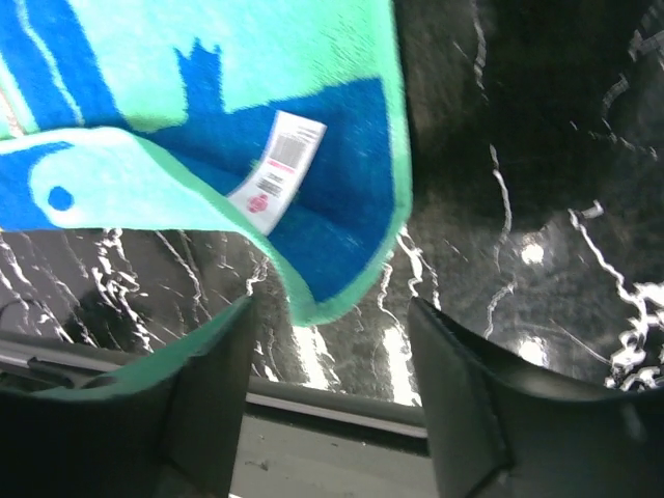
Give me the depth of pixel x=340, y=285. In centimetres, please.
Roughly 16.1 centimetres.
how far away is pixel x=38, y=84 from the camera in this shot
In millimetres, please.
Roughly 227 millimetres.
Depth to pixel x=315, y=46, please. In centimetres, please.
Roughly 15.9 centimetres.
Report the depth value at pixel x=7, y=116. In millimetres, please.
Roughly 251 millimetres.
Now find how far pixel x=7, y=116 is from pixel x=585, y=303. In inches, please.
Roughly 13.3 inches.
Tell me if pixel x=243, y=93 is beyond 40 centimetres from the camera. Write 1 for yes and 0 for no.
0
